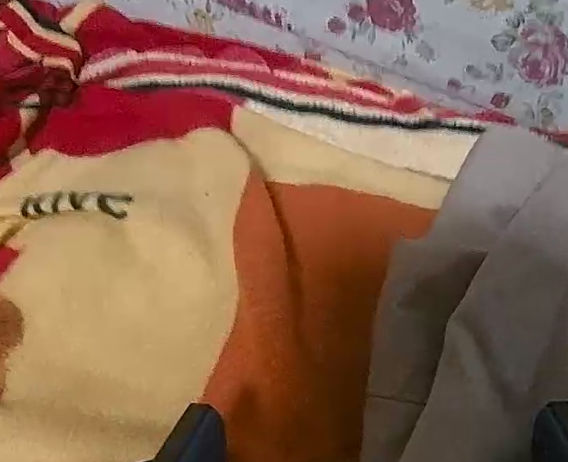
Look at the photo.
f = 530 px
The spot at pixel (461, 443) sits 10cm from the camera.
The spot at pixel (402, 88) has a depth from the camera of 25cm.
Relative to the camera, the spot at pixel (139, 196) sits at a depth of 19cm.
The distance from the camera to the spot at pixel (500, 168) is 17cm.
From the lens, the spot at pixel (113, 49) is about 27cm away.
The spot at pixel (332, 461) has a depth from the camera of 12cm.
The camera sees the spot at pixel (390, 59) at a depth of 24cm.
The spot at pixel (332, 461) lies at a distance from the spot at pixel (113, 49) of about 24cm.
